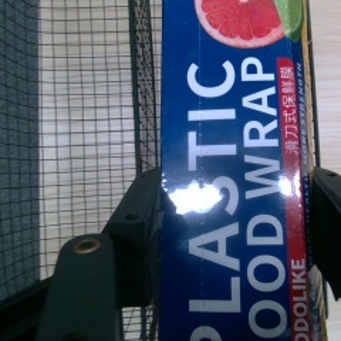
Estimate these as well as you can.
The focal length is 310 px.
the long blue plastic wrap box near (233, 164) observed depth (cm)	8.4
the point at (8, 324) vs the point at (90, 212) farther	point at (90, 212)
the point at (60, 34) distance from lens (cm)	36.1
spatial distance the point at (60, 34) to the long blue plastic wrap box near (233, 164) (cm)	34.6
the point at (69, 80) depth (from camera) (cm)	36.0
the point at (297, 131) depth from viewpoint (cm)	8.2
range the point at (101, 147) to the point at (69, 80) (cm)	8.4
